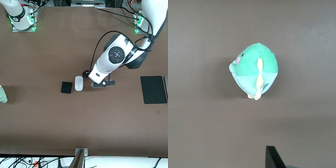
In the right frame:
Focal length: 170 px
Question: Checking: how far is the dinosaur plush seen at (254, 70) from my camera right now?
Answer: around 39.7 cm

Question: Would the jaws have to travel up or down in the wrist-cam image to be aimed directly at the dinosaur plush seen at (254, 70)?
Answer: up

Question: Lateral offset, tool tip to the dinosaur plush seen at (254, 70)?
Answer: 7.4 cm to the right

